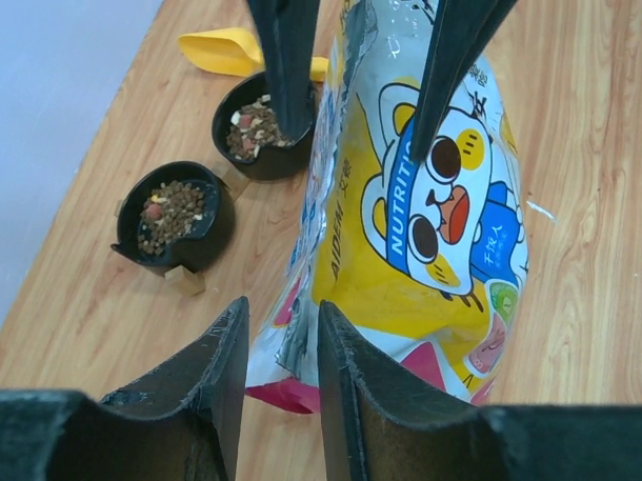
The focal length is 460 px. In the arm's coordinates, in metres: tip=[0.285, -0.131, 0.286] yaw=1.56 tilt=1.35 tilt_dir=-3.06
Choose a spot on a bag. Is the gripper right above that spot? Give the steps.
Bag: at (410, 252)
Where the gripper would land: (292, 317)
Error right in the image ≈ 0.035 m
Error up in the image ≈ 0.050 m
Image right, in the arm's axes = (cos(yaw), sin(yaw)) = (cos(1.56), sin(1.56)) = (0.011, 1.000)
Image up, in the arm's axes = (-sin(yaw), cos(yaw)) = (-1.000, 0.011)
Move = error right * image right + error up * image up = 0.035 * (0.011, 1.000) + 0.050 * (-1.000, 0.011) = (-0.050, 0.036) m
New position = tip + move = (0.285, -0.131) + (-0.050, 0.036) = (0.235, -0.095) m
Length of the move = sqrt((-0.050)^2 + 0.036^2) = 0.062 m
Lined up (within 0.02 m)? 0.062 >= 0.02, so no
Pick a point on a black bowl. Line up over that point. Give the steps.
Black bowl: at (194, 252)
Where the gripper would land: (292, 317)
Error right in the image ≈ -0.191 m
Error up in the image ≈ 0.153 m
Image right, in the arm's axes = (cos(yaw), sin(yaw)) = (cos(1.56), sin(1.56)) = (0.011, 1.000)
Image up, in the arm's axes = (-sin(yaw), cos(yaw)) = (-1.000, 0.011)
Move = error right * image right + error up * image up = -0.191 * (0.011, 1.000) + 0.153 * (-1.000, 0.011) = (-0.155, -0.189) m
New position = tip + move = (0.285, -0.131) + (-0.155, -0.189) = (0.130, -0.320) m
Length of the move = sqrt((-0.155)^2 + (-0.189)^2) = 0.244 m
Lined up before the move (within 0.02 m)? 0.244 >= 0.02, so no
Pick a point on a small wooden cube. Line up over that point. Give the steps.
Small wooden cube: at (187, 281)
Where the gripper would land: (292, 317)
Error right in the image ≈ -0.204 m
Error up in the image ≈ 0.128 m
Image right, in the arm's axes = (cos(yaw), sin(yaw)) = (cos(1.56), sin(1.56)) = (0.011, 1.000)
Image up, in the arm's axes = (-sin(yaw), cos(yaw)) = (-1.000, 0.011)
Move = error right * image right + error up * image up = -0.204 * (0.011, 1.000) + 0.128 * (-1.000, 0.011) = (-0.130, -0.203) m
New position = tip + move = (0.285, -0.131) + (-0.130, -0.203) = (0.155, -0.334) m
Length of the move = sqrt((-0.130)^2 + (-0.203)^2) = 0.241 m
Lined up before the move (within 0.02 m)? 0.241 >= 0.02, so no
